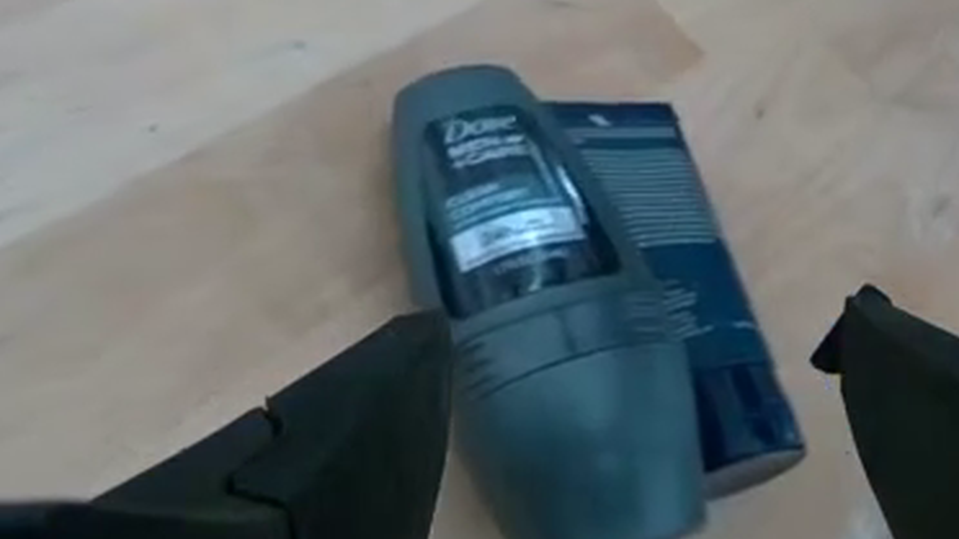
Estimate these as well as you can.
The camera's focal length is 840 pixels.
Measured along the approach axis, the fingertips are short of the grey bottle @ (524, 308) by 31 mm.
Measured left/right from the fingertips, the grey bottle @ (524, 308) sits 17 mm left.
